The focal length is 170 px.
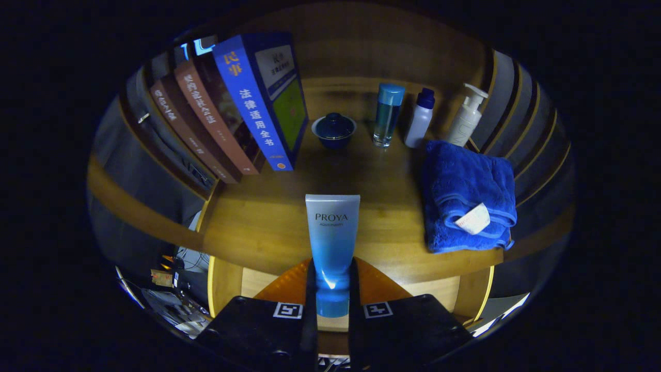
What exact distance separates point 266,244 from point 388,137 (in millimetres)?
279

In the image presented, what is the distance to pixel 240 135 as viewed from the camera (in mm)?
204

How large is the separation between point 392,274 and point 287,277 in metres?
0.14

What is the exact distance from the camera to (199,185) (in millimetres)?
210

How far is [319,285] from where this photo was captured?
0.11 metres

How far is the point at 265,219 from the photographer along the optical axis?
0.23 m

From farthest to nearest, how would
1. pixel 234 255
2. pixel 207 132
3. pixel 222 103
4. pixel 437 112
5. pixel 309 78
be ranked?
pixel 437 112 → pixel 309 78 → pixel 234 255 → pixel 207 132 → pixel 222 103

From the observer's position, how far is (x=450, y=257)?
7.18 inches

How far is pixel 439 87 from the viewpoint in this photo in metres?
0.21

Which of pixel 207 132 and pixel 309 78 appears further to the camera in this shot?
pixel 309 78

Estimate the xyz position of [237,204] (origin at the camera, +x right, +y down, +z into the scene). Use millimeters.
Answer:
(-161, 22, 250)

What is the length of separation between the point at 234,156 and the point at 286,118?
0.11 metres

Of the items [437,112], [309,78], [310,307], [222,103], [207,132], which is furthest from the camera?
[437,112]

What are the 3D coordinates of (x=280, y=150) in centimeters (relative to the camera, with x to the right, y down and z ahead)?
(-7.8, -7.1, 23.2)

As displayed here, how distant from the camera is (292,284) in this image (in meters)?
0.09

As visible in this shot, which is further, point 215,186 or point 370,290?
point 215,186

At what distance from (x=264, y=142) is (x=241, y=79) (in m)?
0.11

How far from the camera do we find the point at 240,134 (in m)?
0.20

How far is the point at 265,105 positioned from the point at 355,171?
176mm

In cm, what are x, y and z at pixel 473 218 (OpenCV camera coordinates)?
(15.8, 3.4, 14.2)

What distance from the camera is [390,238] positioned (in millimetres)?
209

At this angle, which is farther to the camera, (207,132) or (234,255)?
(234,255)

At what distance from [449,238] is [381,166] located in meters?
0.17
